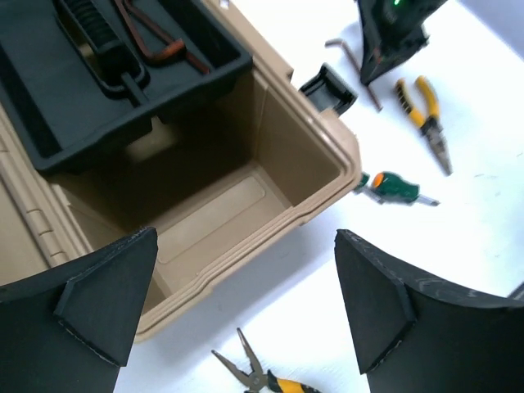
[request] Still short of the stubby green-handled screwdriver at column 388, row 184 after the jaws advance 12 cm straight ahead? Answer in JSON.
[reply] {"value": true}
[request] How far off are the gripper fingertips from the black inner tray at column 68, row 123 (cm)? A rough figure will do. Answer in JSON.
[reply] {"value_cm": 25}
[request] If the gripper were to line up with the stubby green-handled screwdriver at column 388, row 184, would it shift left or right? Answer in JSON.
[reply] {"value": "right"}
